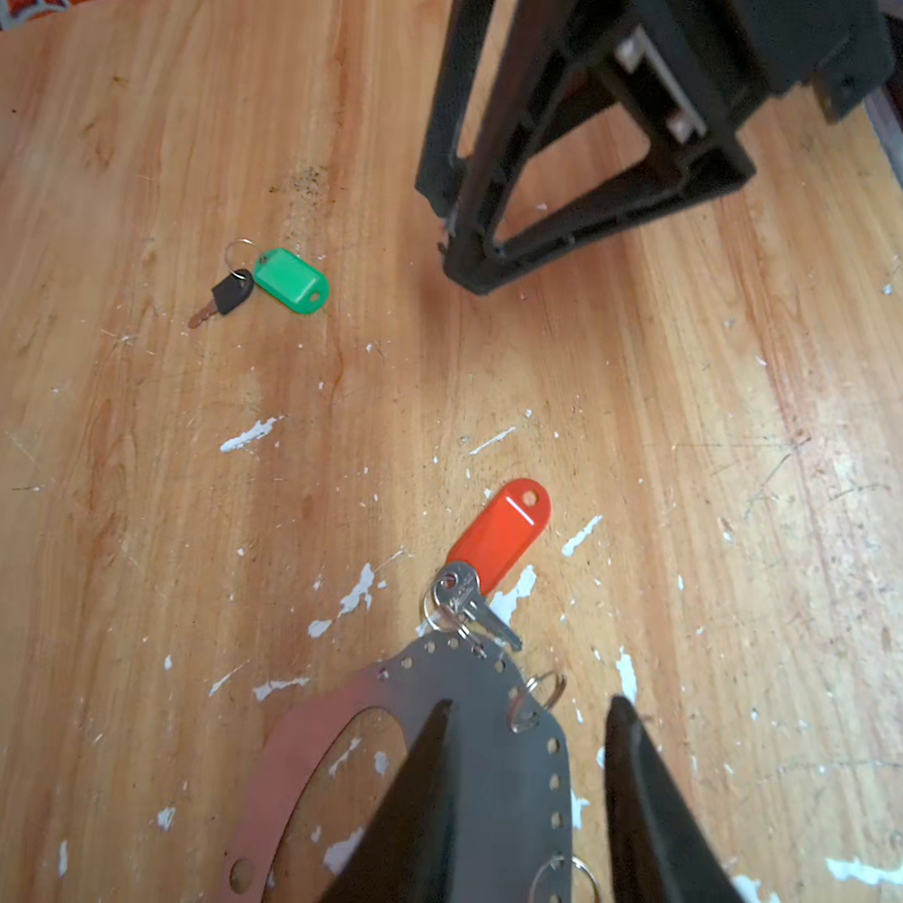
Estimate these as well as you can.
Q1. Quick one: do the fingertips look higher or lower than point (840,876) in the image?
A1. higher

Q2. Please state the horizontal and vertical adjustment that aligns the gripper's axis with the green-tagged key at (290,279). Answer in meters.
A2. 0.118 m left, then 0.039 m up

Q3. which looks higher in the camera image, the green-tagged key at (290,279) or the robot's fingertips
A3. the green-tagged key at (290,279)

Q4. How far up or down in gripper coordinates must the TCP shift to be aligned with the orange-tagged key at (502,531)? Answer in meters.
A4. 0.029 m down

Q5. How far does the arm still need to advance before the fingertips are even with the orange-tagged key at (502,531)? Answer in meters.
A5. about 0.094 m

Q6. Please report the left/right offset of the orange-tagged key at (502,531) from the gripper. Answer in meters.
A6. 0.009 m left

